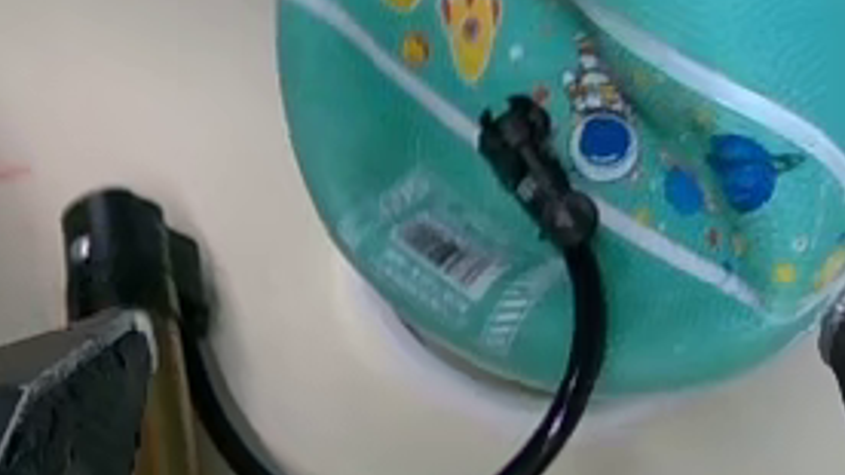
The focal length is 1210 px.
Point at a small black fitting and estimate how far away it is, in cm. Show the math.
Position in the image: (512, 142)
Opposite edges: (504, 115), (577, 246)
Apparent span = sqrt((577 - 504)^2 + (246 - 115)^2) = 150 px
Physical span: about 3.6 cm
Distance from the camera = focal length * physical span / apparent span = 1210 * 3.6 / 150 = 29.0 cm
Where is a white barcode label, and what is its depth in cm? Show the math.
Position in the image: (439, 243)
Opposite edges: (409, 219), (494, 284)
Apparent span = sqrt((494 - 409)^2 + (284 - 219)^2) = 107 px
Physical span: about 2.9 cm
Distance from the camera = focal length * physical span / apparent span = 1210 * 2.9 / 107 = 32.8 cm
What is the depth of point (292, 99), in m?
0.332
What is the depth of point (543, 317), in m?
0.299
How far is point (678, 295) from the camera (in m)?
0.279
